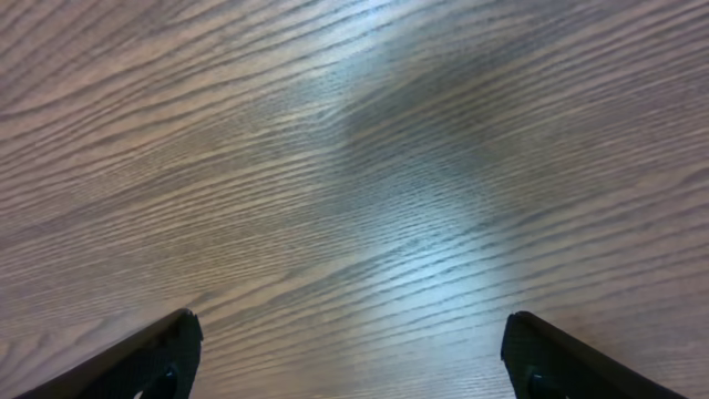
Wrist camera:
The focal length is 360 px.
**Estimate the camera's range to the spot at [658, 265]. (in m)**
Around 0.20 m.

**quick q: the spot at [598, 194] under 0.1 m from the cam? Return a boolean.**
False

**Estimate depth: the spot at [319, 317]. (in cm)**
About 26 cm from the camera.

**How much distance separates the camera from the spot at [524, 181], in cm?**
Somewhere near 19 cm.

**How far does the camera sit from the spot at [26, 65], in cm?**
Around 21 cm.

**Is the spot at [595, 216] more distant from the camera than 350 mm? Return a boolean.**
False

